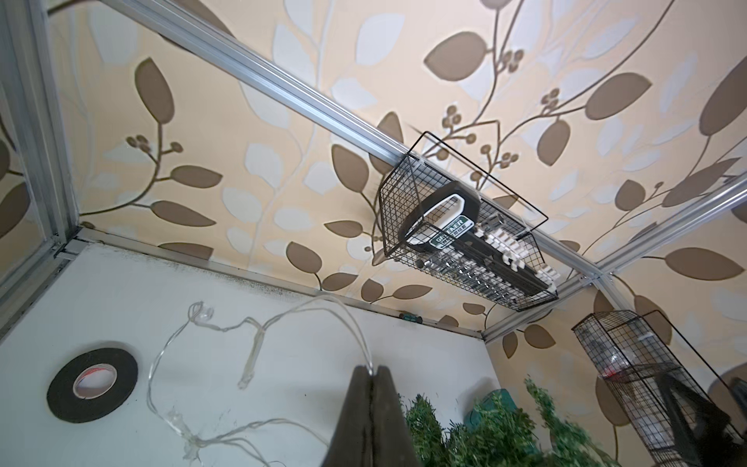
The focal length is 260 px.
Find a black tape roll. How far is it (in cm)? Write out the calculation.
Pixel: (74, 409)
Edge pixels: (75, 358), (110, 412)
Span in pixels = √((110 − 75)² + (412 − 358)²) = 64 px
Real span ≈ 8.9 cm
Depth = focal length × real span ÷ span in pixels = 260 × 8.9 ÷ 64 = 36.2 cm
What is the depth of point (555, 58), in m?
0.390
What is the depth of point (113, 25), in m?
0.318
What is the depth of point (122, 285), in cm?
46.6
